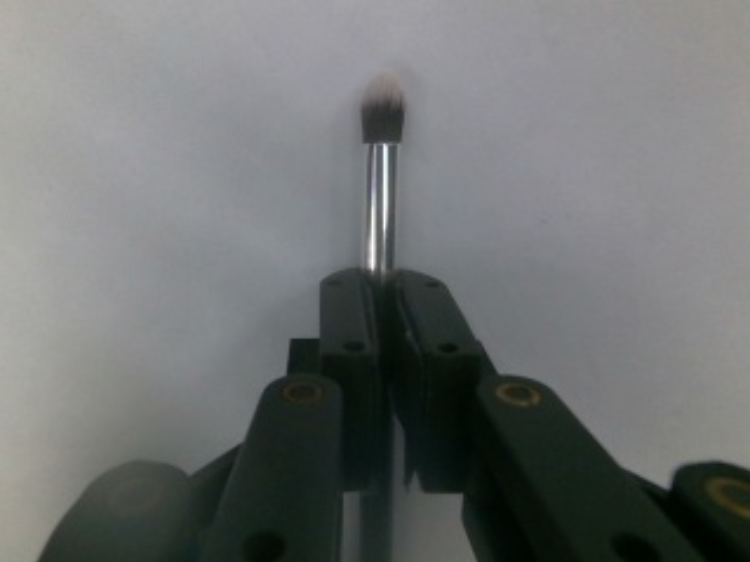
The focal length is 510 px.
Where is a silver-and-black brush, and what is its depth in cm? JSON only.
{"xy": [384, 106], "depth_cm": 9.4}
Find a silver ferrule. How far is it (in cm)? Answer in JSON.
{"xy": [379, 193], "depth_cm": 9.8}
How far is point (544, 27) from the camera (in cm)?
9.3
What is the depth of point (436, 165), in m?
0.099
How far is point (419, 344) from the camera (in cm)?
7.1
